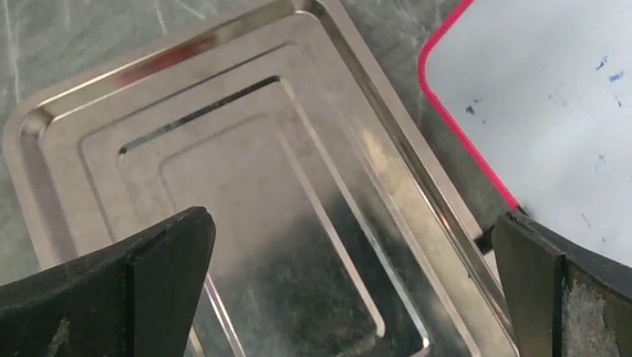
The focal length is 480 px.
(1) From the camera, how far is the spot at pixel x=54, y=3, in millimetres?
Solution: Estimated at 396 mm.
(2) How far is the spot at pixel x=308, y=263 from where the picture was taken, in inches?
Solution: Around 12.6 in.
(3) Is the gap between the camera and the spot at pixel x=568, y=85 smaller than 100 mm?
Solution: nope
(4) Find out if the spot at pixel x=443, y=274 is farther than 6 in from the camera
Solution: yep
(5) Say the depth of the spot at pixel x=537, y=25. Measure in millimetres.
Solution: 253 mm, roughly.
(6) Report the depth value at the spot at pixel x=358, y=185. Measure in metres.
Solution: Estimated at 0.332 m.
